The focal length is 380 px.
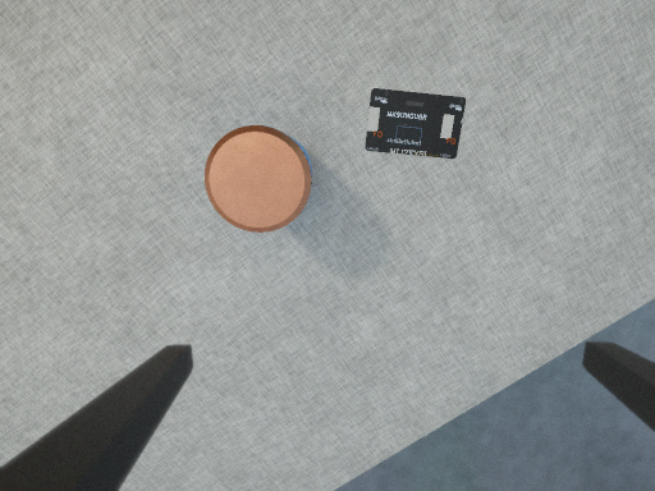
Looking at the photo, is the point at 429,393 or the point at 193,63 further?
the point at 429,393

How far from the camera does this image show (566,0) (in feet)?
1.064

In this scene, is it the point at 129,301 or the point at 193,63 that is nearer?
the point at 193,63

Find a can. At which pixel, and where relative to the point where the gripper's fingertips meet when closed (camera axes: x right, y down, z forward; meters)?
[257, 178], offset (-0.056, -0.066, 0.142)

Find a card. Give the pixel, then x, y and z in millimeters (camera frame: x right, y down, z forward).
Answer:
[415, 123], at (79, -111, 343)

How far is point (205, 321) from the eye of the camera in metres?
0.384

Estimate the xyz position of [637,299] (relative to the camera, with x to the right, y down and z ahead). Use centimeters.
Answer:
(32.5, 5.7, 39.7)

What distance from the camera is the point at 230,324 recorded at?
386mm

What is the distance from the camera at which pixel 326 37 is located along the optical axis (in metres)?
0.324

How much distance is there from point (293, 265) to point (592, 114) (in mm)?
312

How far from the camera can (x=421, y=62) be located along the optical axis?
1.089ft

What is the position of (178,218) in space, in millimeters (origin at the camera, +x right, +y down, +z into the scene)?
(-140, -26, 357)

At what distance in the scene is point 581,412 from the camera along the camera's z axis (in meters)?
1.299

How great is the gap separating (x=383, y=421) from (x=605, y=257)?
0.289m

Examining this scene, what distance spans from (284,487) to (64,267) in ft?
1.107

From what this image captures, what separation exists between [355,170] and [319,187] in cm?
3.7

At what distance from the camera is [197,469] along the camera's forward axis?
42.8 cm

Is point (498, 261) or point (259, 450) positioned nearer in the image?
point (498, 261)

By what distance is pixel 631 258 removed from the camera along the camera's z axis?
0.385 m
